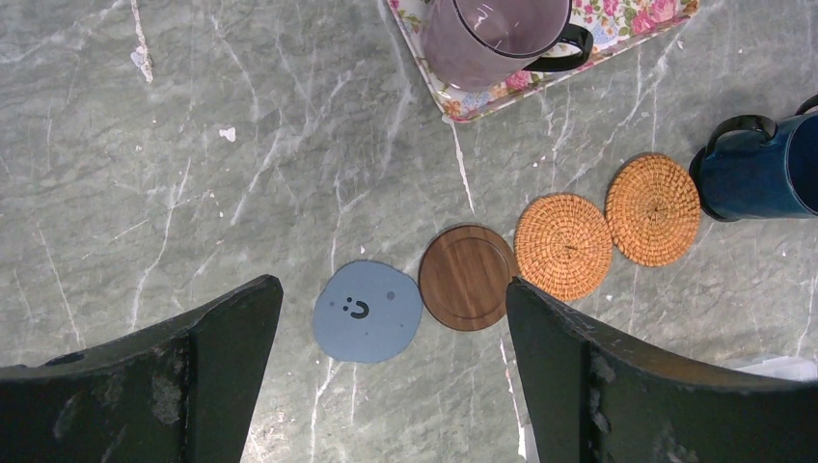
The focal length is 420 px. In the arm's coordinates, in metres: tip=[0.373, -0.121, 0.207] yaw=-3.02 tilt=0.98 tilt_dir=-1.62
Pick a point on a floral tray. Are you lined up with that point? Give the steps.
Floral tray: pixel (623, 21)
Going straight down, the gripper lands at: (343, 270)
Error right in the picture ~ 0.260 m
Error up in the picture ~ 0.241 m
Picture right, in the arm's axes = (cos(yaw), sin(yaw)) = (cos(-3.02), sin(-3.02)) = (-0.993, -0.121)
Picture up, in the arm's axes = (-sin(yaw), cos(yaw)) = (0.121, -0.993)
Move = error right * picture right + error up * picture up = 0.260 * (-0.993, -0.121) + 0.241 * (0.121, -0.993) = (-0.229, -0.271) m
Target = tip + move = (0.373, -0.121) + (-0.229, -0.271) = (0.144, -0.392) m
Length of the move = sqrt((-0.229)**2 + (-0.271)**2) = 0.355 m
Lined up (within 0.02 m)? 0.355 >= 0.02, so no
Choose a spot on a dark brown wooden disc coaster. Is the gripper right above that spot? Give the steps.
Dark brown wooden disc coaster: pixel (467, 272)
Going straight down, the gripper lands at: (343, 270)
Error right in the picture ~ 0.105 m
Error up in the picture ~ -0.001 m
Picture right, in the arm's axes = (cos(yaw), sin(yaw)) = (cos(-3.02), sin(-3.02)) = (-0.993, -0.121)
Picture up, in the arm's axes = (-sin(yaw), cos(yaw)) = (0.121, -0.993)
Move = error right * picture right + error up * picture up = 0.105 * (-0.993, -0.121) + (-0.001) * (0.121, -0.993) = (-0.104, -0.012) m
Target = tip + move = (0.373, -0.121) + (-0.104, -0.012) = (0.269, -0.133) m
Length of the move = sqrt((-0.104)**2 + (-0.012)**2) = 0.105 m
Lined up (within 0.02 m)? 0.105 >= 0.02, so no
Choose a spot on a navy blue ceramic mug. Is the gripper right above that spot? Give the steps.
Navy blue ceramic mug: pixel (753, 169)
Going straight down, the gripper lands at: (343, 270)
Error right in the picture ~ 0.345 m
Error up in the picture ~ 0.091 m
Picture right, in the arm's axes = (cos(yaw), sin(yaw)) = (cos(-3.02), sin(-3.02)) = (-0.993, -0.121)
Picture up, in the arm's axes = (-sin(yaw), cos(yaw)) = (0.121, -0.993)
Move = error right * picture right + error up * picture up = 0.345 * (-0.993, -0.121) + 0.091 * (0.121, -0.993) = (-0.332, -0.132) m
Target = tip + move = (0.373, -0.121) + (-0.332, -0.132) = (0.041, -0.253) m
Length of the move = sqrt((-0.332)**2 + (-0.132)**2) = 0.357 m
Lined up (within 0.02 m)? 0.357 >= 0.02, so no
